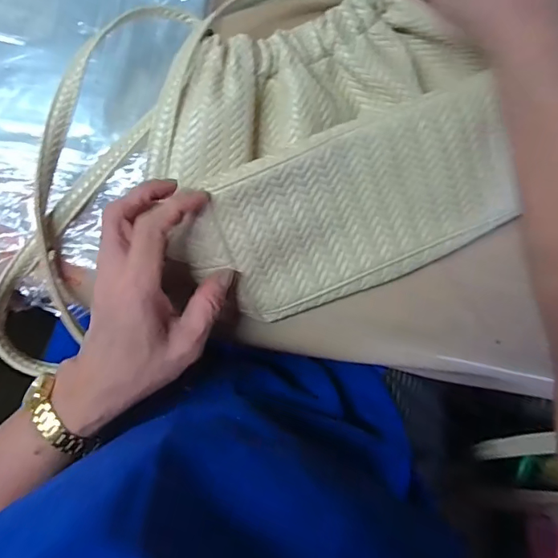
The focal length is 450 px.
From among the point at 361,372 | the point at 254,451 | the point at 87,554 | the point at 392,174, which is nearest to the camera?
the point at 87,554

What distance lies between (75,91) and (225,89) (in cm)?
11.6

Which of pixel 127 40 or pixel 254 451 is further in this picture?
pixel 127 40

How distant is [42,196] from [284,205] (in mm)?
185

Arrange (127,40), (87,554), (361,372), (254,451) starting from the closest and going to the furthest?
(87,554) < (254,451) < (127,40) < (361,372)

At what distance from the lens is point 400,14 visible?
341 mm

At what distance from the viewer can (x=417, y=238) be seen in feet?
1.170

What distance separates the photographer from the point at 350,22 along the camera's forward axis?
33.4cm

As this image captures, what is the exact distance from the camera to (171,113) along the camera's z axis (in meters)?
0.316

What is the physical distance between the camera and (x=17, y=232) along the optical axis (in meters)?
0.353

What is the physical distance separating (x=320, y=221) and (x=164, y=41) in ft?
0.728

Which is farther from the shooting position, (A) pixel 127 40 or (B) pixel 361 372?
(B) pixel 361 372

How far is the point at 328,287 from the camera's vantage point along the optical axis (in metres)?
0.356

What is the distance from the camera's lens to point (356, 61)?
1.120 ft

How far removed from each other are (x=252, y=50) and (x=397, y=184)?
0.150 metres

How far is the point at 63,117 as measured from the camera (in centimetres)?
31.5

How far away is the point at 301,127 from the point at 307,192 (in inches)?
2.27

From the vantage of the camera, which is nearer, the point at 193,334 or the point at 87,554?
the point at 87,554

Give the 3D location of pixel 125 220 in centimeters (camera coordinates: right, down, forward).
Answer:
(-9.8, -3.9, 27.8)

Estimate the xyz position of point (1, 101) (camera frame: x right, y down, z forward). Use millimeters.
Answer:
(-245, -155, 351)

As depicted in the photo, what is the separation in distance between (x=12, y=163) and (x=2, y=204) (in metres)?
0.037

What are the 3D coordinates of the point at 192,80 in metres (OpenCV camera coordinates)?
(-0.067, -0.154, 0.322)

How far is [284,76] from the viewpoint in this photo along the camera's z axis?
34.0 cm
